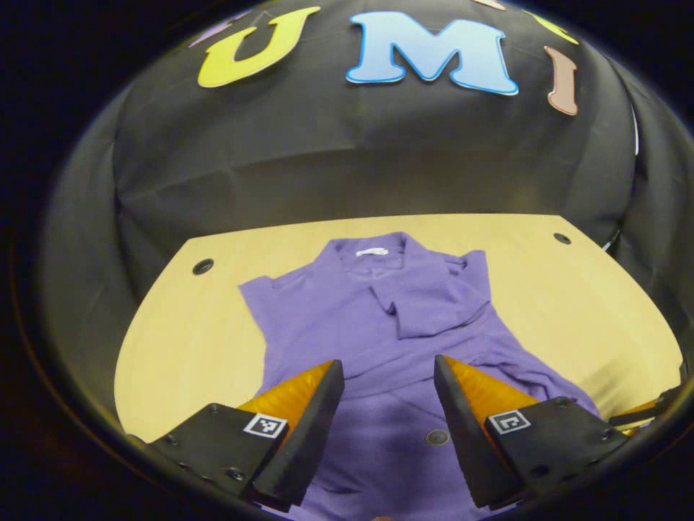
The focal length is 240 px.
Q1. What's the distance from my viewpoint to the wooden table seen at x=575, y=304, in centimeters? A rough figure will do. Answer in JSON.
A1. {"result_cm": 24}

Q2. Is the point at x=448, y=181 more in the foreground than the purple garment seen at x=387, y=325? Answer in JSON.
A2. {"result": false}

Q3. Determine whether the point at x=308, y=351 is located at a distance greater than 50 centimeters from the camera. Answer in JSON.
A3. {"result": false}

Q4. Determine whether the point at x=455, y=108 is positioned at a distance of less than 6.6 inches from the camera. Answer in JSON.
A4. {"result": false}

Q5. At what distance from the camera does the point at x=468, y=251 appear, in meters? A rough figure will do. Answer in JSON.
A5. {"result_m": 0.39}

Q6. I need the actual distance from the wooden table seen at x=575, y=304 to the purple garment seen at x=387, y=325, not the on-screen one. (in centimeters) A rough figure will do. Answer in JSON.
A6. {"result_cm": 34}

